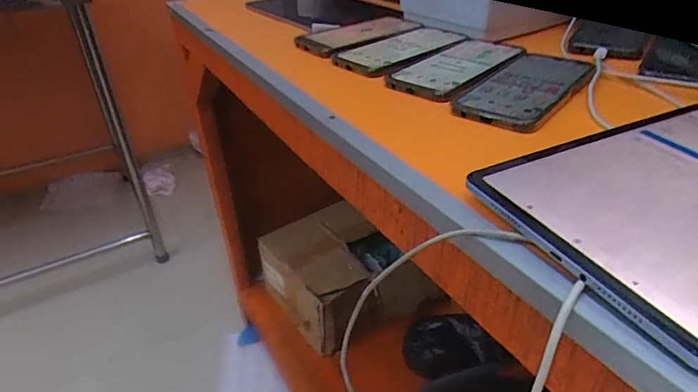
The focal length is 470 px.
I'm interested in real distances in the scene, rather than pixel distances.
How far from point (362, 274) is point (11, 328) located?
2.976ft

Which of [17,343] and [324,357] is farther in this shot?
[17,343]

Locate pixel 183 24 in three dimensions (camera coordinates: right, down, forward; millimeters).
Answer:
(-266, -276, 763)

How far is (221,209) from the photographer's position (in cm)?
111.3

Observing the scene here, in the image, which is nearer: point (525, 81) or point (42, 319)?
point (525, 81)

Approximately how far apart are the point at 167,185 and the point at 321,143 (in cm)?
140.0

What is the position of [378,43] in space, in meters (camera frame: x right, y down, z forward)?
(0.034, -0.176, 0.547)

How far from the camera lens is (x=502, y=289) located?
0.28 m

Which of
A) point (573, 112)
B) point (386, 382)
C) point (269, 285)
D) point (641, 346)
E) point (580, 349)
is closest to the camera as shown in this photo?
point (641, 346)

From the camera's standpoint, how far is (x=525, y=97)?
1.411 feet

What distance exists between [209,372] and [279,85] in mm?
911

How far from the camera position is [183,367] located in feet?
3.85

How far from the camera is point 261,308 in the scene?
113.0 cm

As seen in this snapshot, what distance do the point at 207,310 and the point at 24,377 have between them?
42.8 centimetres

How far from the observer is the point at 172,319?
4.148 feet

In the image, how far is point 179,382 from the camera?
114.9 cm

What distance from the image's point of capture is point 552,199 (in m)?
0.28

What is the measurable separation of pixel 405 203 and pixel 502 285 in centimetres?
9.6

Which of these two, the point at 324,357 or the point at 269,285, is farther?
the point at 269,285

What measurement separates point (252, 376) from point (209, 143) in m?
0.59

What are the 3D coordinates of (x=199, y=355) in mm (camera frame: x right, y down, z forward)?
(-376, 401, 1192)

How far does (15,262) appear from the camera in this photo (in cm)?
170.8

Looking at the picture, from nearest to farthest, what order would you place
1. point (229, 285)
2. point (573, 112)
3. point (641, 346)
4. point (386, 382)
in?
point (641, 346) < point (573, 112) < point (386, 382) < point (229, 285)
